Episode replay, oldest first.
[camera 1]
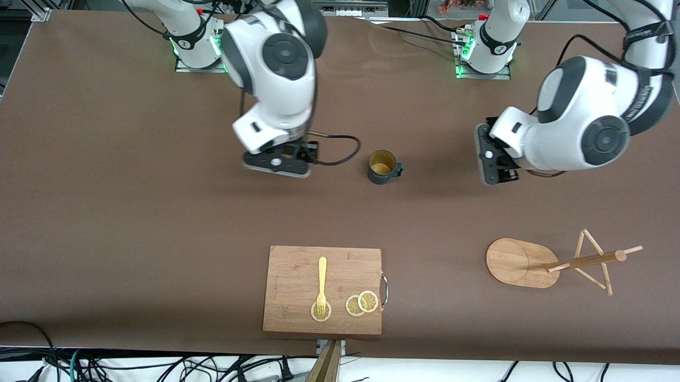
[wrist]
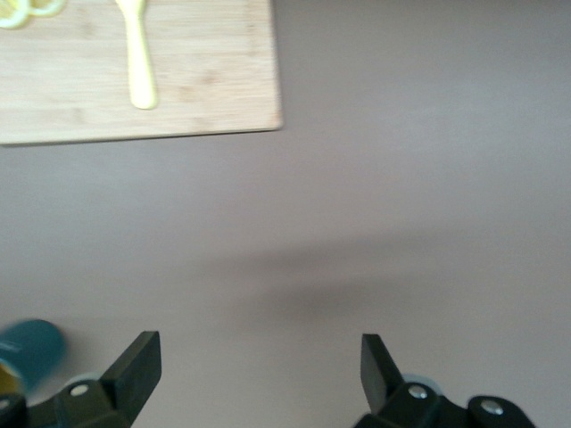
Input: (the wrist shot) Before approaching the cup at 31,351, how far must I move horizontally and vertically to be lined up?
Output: 10.3 in to the left / 4.3 in down.
